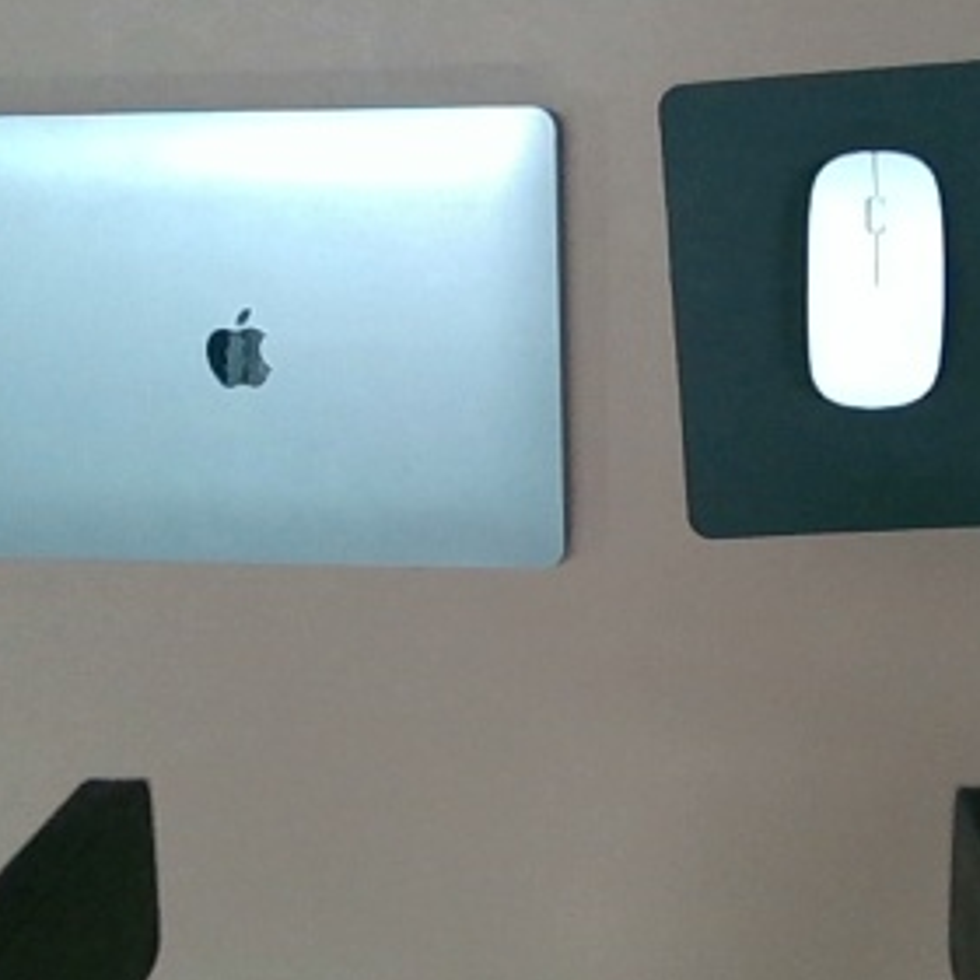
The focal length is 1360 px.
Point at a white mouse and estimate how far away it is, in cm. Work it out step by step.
Pixel: (873, 215)
Edge pixels: (875, 152), (875, 407)
Apparent size = 407 - 152 = 255 px
Physical size ≈ 11.2 cm
Distance = focal length · physical size / apparent size = 1360 · 11.2 / 255 = 59.7 cm
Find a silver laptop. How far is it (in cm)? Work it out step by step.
Pixel: (232, 337)
Edge pixels: (238, 113), (238, 561)
Apparent size = 561 - 113 = 448 px
Physical size ≈ 21.2 cm
Distance = focal length · physical size / apparent size = 1360 · 21.2 / 448 = 64.4 cm
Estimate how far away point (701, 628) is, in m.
0.643
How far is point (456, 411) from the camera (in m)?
0.628
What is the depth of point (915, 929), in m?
0.658
